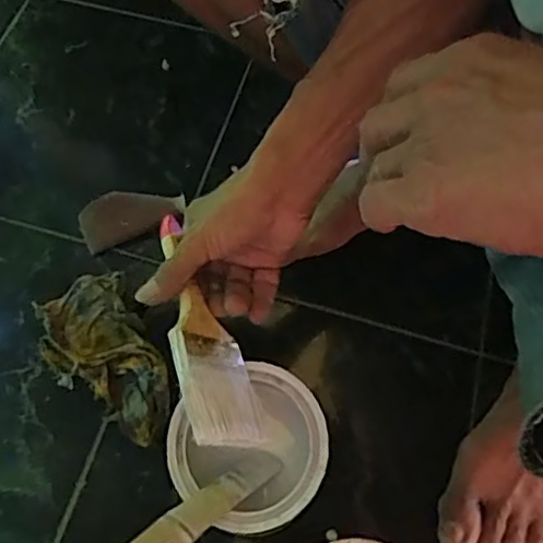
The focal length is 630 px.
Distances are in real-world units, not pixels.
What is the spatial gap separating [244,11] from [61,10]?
0.456m

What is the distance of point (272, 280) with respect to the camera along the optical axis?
1.536ft

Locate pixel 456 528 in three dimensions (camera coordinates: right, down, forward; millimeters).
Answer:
(142, 194, 519)

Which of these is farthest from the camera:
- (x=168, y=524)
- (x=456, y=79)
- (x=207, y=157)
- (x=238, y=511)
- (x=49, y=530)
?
(x=207, y=157)

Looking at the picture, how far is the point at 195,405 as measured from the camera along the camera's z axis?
389 mm

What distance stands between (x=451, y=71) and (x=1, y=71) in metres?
0.632

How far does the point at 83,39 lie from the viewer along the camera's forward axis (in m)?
0.730

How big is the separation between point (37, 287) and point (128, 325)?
11.2 cm

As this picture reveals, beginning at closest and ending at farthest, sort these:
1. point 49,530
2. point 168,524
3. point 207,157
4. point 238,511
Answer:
point 168,524, point 238,511, point 49,530, point 207,157

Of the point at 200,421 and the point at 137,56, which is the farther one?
the point at 137,56

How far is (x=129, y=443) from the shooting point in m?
0.547

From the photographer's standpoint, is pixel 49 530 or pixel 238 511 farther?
pixel 49 530

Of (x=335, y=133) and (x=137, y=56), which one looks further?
(x=137, y=56)

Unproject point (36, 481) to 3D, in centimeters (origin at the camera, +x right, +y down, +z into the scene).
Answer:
(-19.5, 17.1, 54.8)

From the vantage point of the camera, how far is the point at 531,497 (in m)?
0.517

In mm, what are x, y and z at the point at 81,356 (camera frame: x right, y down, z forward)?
(-168, 73, 571)

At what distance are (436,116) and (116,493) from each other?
0.435 m

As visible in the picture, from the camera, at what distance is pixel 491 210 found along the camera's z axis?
0.651 ft

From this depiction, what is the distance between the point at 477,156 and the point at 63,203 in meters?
0.529

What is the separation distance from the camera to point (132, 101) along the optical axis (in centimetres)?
70.1

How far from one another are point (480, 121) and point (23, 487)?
0.493 metres

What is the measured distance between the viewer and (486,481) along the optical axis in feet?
1.728

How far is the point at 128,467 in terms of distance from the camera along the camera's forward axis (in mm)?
542
